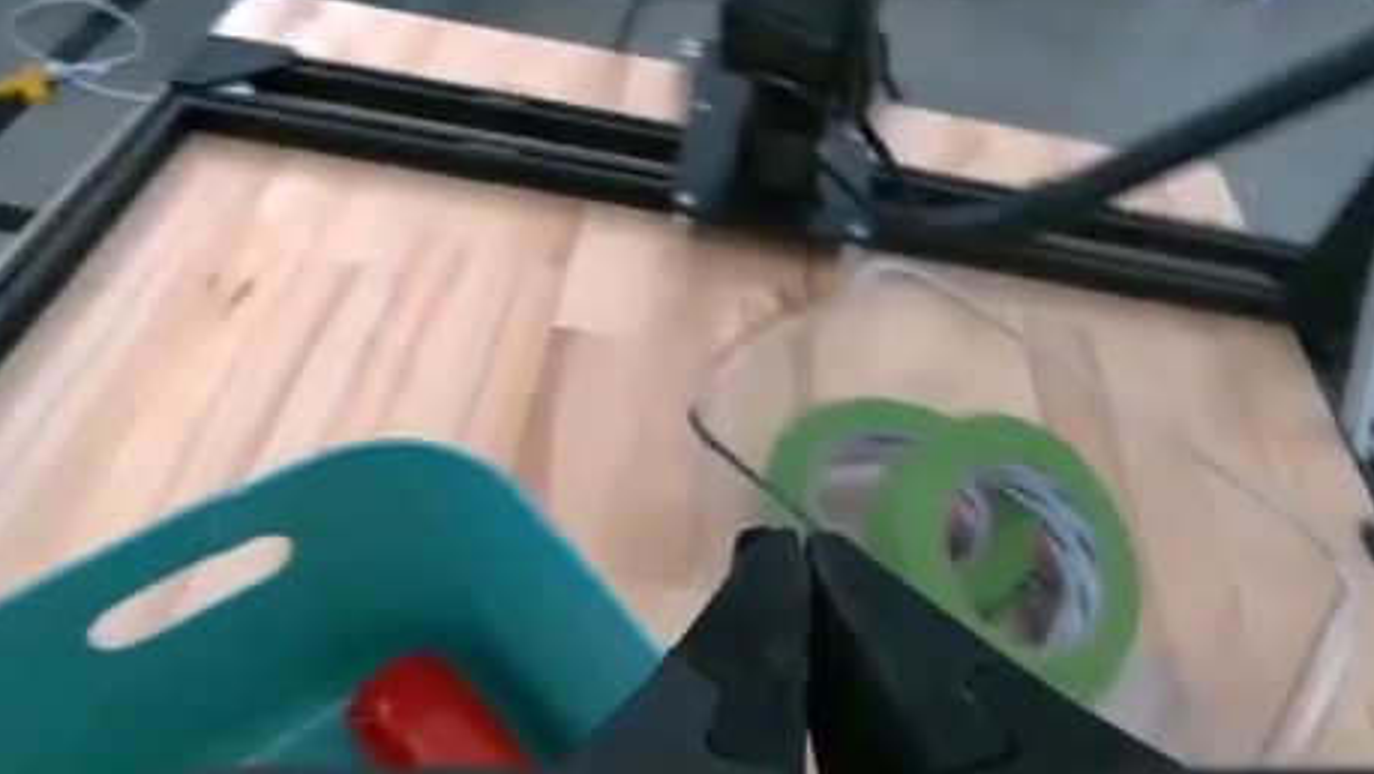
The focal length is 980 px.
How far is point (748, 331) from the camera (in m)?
0.558
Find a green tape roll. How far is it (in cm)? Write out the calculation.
Location: (988, 439)
Opposite edges: (910, 455), (1136, 624)
Size in the image = sqrt((1136 - 910)**2 + (624 - 455)**2) = 282 px
Real size ~ 11.8 cm
Distance = focal length * real size / size in the image = 980 * 11.8 / 282 = 41.0 cm
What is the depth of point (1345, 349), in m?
0.613
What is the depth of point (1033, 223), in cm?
60.1
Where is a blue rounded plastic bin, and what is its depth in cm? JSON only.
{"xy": [28, 718], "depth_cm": 28.2}
